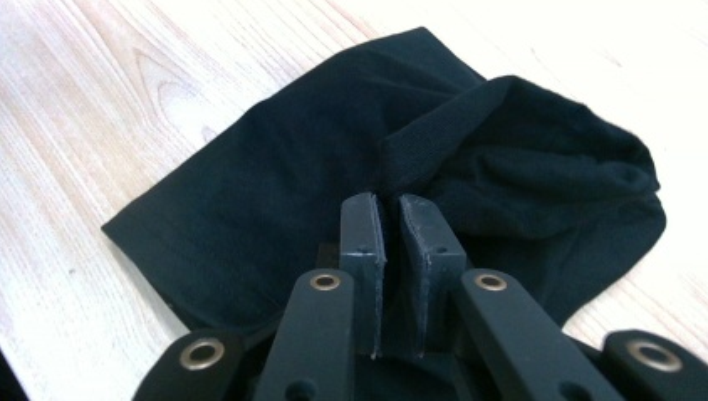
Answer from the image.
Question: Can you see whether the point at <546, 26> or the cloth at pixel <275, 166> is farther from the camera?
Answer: The point at <546, 26> is further.

